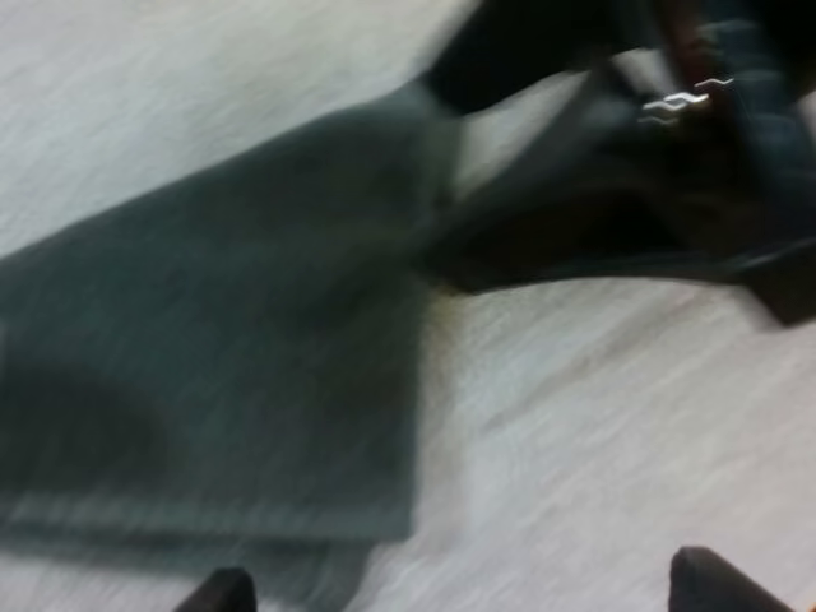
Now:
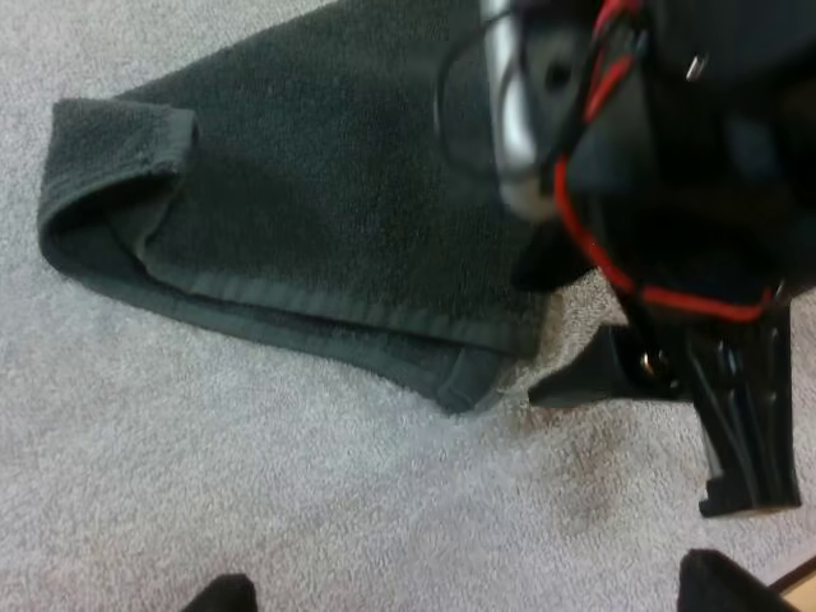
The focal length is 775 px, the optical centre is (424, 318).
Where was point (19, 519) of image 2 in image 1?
out of view
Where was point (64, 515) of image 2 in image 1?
out of view
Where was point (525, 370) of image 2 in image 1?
[404, 567]
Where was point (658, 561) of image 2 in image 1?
out of view
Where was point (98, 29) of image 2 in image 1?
out of view
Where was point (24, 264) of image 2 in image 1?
out of view
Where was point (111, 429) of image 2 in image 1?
out of view
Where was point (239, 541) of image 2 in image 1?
out of view
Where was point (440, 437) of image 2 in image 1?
out of view
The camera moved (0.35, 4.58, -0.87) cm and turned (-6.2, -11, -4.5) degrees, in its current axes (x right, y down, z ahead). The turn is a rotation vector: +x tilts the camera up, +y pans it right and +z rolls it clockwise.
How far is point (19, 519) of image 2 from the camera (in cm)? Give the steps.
Match in image 1: out of view, so can't triangulate
Depth by eye ≈ 29.9 cm
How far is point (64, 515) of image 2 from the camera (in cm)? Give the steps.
Match in image 1: out of view, so can't triangulate
Depth by eye ≈ 30.1 cm
